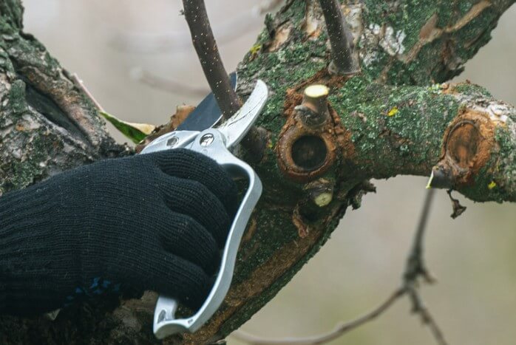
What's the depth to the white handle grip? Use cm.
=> 62.7
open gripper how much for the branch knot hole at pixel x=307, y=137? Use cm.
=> 3.5
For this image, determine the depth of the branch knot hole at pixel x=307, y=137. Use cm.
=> 70.1
